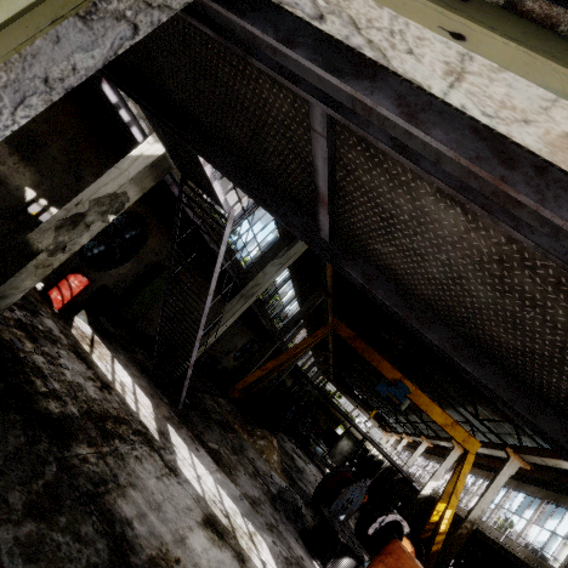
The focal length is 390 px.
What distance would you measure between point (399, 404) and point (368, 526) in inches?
223

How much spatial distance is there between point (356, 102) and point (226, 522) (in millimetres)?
8288

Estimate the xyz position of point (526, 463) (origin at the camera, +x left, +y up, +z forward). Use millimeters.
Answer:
(-11378, -8331, 18231)

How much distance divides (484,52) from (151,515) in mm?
6762

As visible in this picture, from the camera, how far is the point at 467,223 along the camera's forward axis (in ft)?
6.68

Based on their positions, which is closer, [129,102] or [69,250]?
[129,102]

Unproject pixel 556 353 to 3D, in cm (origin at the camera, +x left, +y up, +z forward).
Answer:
(-167, -42, 234)

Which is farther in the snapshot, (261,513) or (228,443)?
(228,443)

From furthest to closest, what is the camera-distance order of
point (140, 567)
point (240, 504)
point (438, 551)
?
point (438, 551), point (240, 504), point (140, 567)

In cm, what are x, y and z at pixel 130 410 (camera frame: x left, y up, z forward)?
(322, -265, 843)

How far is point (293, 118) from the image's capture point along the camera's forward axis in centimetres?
258

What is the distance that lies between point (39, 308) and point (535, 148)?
32.6ft

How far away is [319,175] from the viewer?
2.72 meters

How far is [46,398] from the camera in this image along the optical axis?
614 centimetres

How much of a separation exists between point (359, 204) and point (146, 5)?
1738mm

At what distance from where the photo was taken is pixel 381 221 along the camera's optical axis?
108 inches

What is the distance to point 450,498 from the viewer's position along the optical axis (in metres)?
17.5

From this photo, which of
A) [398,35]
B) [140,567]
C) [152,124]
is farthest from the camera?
[152,124]

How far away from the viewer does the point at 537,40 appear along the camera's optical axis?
106 centimetres

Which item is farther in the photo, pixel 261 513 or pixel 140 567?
pixel 261 513

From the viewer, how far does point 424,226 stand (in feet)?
7.78

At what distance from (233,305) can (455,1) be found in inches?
519

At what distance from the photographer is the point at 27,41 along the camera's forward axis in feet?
4.64
